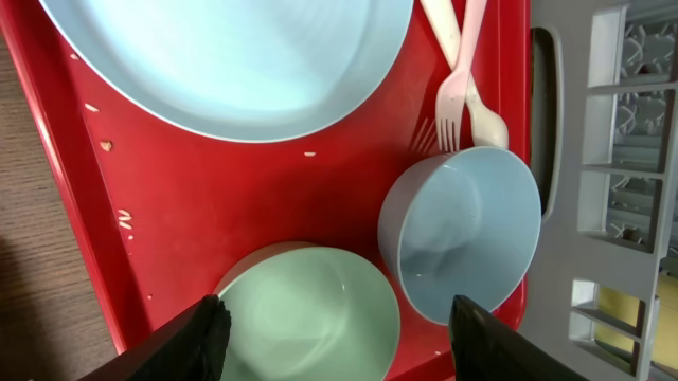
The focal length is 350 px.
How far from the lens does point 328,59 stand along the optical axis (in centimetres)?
20.6

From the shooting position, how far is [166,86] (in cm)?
17.3

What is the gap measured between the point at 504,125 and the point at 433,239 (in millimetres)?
104

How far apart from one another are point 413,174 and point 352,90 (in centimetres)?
6.6

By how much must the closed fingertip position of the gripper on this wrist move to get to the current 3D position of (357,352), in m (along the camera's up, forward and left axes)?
(-0.073, 0.130, -0.013)

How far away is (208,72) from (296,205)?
0.09m

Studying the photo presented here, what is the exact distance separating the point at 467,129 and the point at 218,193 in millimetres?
181

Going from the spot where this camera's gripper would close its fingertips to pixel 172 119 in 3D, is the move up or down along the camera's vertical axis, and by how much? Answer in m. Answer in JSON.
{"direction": "up", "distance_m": 0.069}

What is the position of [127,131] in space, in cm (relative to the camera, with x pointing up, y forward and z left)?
(3.1, 17.5, 10.9)

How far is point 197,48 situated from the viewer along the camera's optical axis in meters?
0.18

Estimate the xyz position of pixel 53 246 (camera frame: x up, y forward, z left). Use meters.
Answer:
(-0.028, 0.174, 0.146)

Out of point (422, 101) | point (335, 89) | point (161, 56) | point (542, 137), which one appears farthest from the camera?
point (542, 137)

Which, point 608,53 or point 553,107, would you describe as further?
point 553,107

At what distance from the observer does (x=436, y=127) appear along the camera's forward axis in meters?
0.24

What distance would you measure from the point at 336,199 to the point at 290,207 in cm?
3.1

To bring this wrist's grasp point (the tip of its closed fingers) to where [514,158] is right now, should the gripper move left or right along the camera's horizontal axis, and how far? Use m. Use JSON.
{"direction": "right", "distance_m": 0.112}

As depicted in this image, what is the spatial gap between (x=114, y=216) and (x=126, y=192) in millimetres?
14

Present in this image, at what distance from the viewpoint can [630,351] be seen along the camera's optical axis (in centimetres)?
24.4

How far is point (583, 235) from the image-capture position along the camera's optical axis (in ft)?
0.83

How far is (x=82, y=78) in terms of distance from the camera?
164 mm

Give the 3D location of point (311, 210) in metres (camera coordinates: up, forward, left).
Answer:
(-0.012, 0.222, 0.018)

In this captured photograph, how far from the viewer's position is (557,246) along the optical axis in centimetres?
27.1

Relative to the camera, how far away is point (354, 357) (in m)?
0.23

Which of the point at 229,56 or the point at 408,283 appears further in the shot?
the point at 408,283

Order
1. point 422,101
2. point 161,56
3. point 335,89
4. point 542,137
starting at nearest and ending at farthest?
point 161,56 → point 335,89 → point 422,101 → point 542,137

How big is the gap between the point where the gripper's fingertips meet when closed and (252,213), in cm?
12.6

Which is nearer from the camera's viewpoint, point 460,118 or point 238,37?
point 238,37
